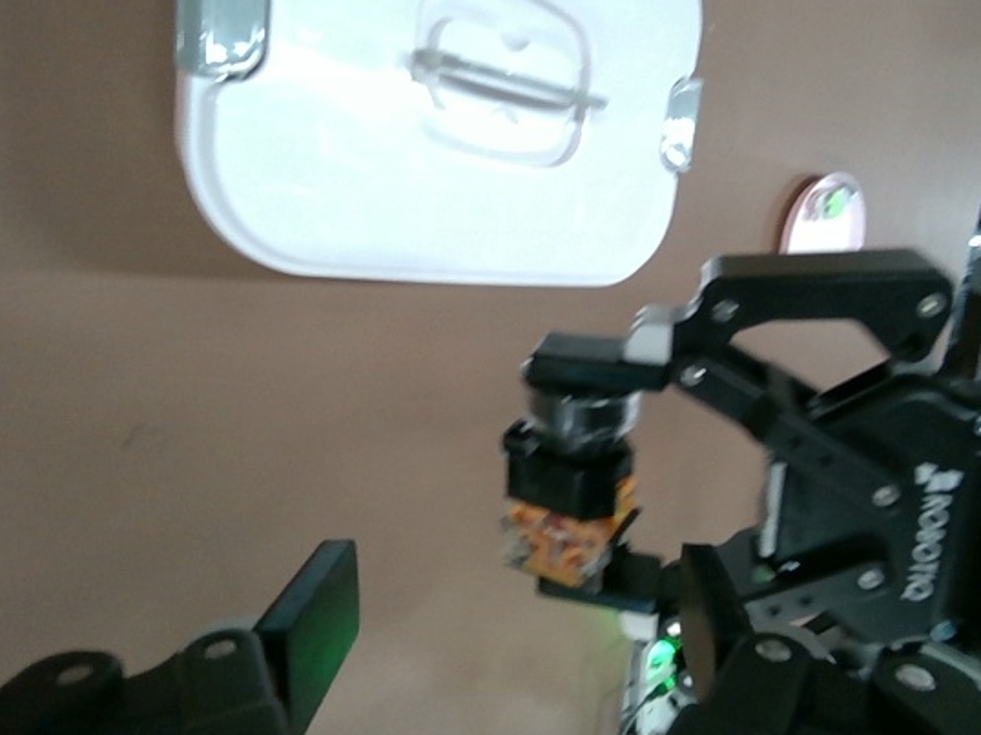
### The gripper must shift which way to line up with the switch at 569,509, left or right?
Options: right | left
right

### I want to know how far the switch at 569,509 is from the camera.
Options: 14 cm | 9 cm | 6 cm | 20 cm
20 cm

